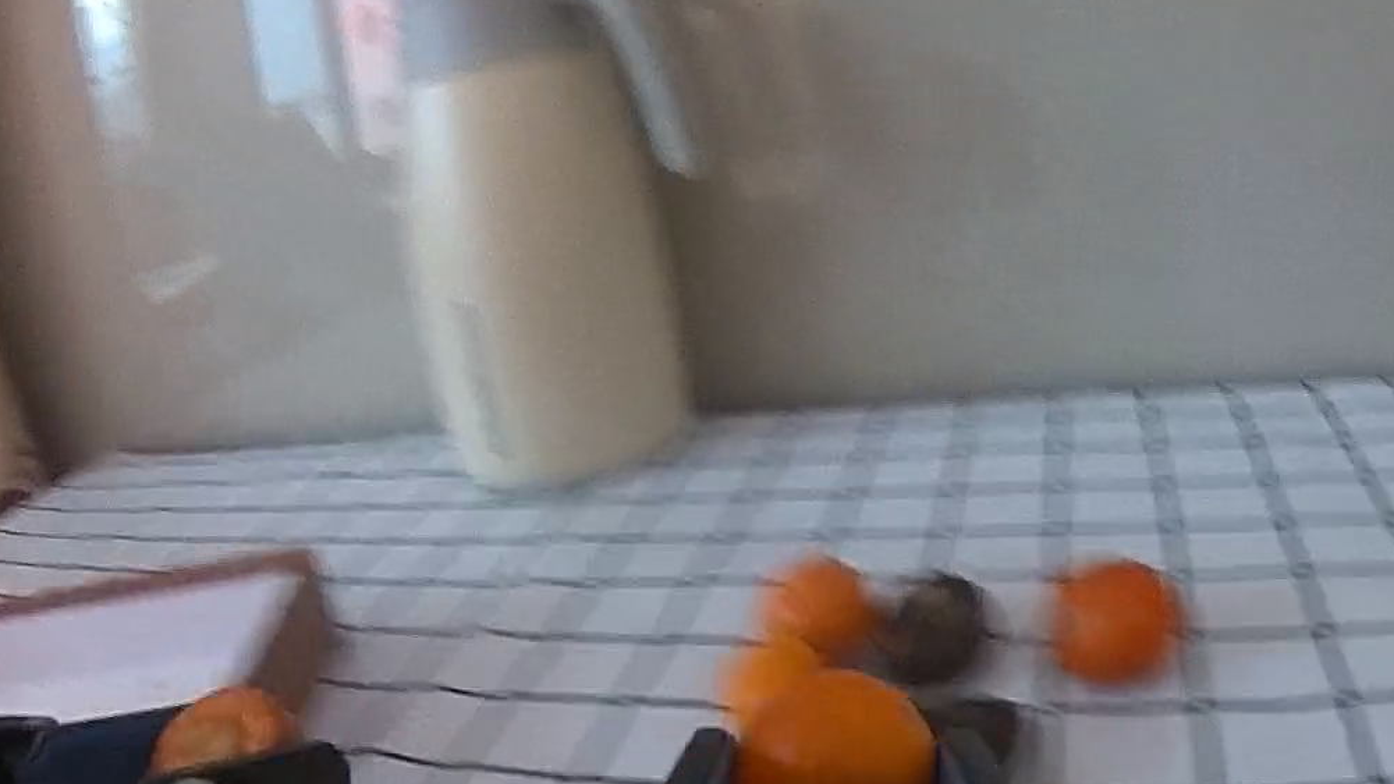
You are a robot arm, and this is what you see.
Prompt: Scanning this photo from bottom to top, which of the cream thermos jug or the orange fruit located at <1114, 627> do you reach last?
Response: the cream thermos jug

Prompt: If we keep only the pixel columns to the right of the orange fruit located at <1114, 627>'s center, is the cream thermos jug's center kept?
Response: no

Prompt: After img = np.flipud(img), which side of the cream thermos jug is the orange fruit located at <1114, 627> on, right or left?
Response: right

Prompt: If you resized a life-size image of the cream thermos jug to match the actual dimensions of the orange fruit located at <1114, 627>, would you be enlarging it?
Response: no

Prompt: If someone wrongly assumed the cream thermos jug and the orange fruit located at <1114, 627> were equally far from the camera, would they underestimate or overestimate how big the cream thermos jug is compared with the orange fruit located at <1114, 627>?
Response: underestimate

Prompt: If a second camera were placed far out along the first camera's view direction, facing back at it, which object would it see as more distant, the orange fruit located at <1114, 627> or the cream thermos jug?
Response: the orange fruit

